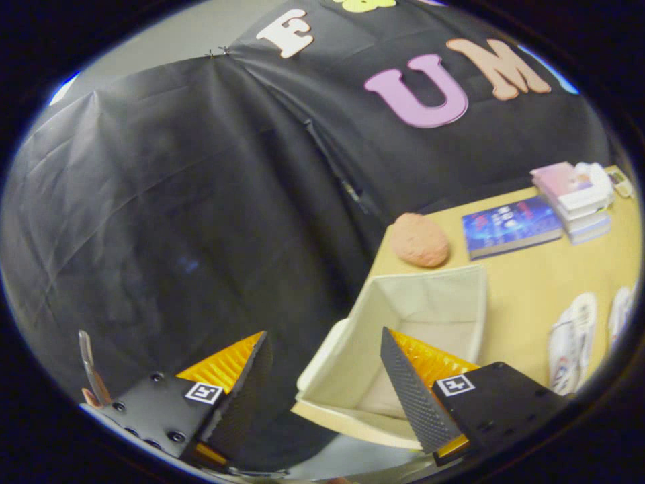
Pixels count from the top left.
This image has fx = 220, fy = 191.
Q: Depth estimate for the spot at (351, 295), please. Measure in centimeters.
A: 85.9
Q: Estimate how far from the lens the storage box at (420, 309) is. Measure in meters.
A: 0.354
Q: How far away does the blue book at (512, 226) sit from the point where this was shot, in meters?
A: 0.389
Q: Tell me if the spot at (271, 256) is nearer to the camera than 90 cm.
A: yes
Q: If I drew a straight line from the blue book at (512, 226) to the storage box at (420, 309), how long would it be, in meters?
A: 0.342
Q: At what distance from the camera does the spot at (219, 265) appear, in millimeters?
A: 534
